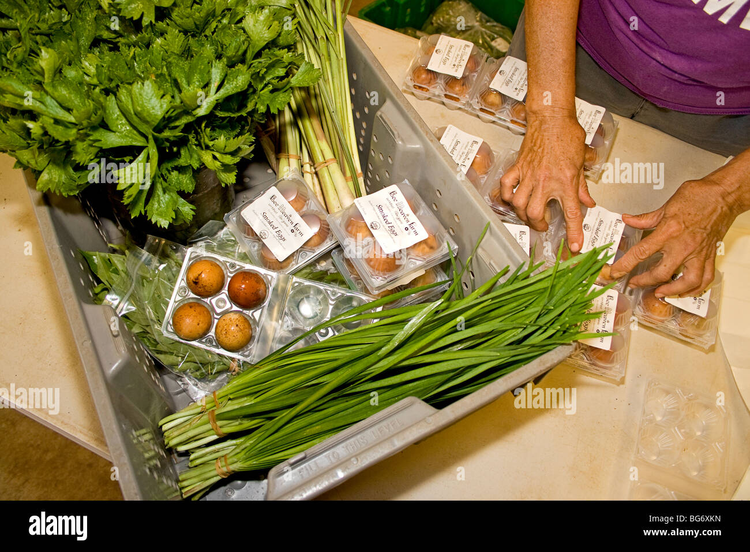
the clear plastic egg carton at (395, 225) - width	10 cm
the egg carton label at (277, 224) camera depth	59 cm
the egg carton label at (277, 224) physical width	4 cm
straight-line distance the lemongrass stalk at (317, 155) to the clear plastic egg carton at (395, 225)	15 cm
